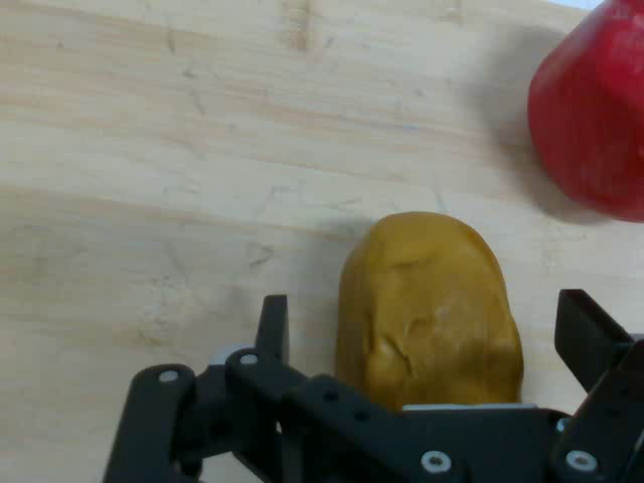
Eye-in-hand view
| the point at (19,219) camera range | 8.2 in |
| depth to the point at (407,320) | 6.5 in |
| distance camera to the red bell pepper | 8.1 in |
| the point at (166,269) to the yellow-brown potato at (432,308) depth separation | 1.7 in |
